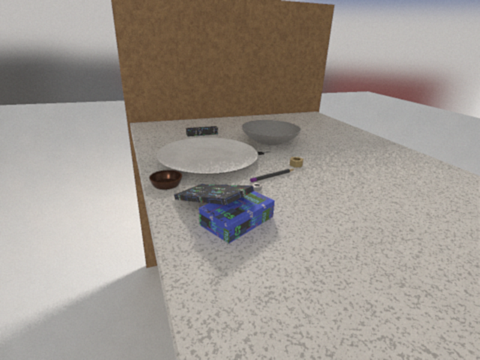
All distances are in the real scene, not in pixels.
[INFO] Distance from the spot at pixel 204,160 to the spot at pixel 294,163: 0.232 m
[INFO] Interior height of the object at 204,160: 0.017 m
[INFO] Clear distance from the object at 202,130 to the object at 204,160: 0.076 m
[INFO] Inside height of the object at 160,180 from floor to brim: 0.017 m
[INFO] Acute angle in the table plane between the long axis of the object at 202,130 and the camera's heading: 69°
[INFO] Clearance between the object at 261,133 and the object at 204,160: 0.032 m
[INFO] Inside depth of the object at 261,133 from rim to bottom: 0.044 m
